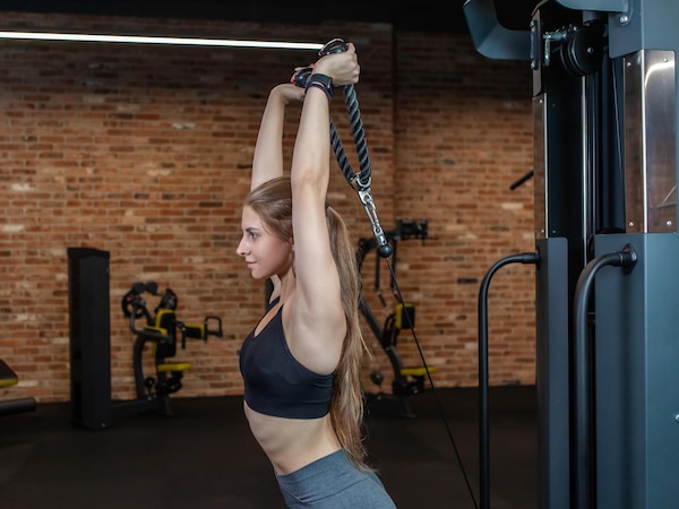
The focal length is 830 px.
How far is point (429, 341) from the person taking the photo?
7.52m

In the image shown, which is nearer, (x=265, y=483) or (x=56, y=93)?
(x=265, y=483)

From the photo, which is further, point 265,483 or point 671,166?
point 265,483

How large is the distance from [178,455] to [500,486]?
203 centimetres

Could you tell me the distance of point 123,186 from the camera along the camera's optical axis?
7.01 meters

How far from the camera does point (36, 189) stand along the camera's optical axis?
686 cm

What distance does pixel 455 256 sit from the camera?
7.58m

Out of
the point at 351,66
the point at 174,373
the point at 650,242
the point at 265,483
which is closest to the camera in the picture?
the point at 351,66

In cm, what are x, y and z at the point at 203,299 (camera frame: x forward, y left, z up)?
(715, 117, -38)

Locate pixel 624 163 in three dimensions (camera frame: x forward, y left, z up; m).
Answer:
(2.35, -0.80, 0.26)

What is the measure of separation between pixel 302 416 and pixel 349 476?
0.17 metres

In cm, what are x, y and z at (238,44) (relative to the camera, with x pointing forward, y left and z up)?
(599, 73, 151)

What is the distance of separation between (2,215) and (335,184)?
9.12 ft

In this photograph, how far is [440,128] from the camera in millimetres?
7585

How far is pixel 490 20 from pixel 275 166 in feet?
3.05

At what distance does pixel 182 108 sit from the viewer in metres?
7.12

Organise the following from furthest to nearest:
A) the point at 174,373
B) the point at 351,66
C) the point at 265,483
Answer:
the point at 174,373 → the point at 265,483 → the point at 351,66

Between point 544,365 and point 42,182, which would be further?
point 42,182

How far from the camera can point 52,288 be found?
6.89m

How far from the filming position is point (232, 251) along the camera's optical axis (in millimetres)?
7205

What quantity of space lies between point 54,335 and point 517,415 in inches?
150

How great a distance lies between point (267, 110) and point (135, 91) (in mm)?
5061
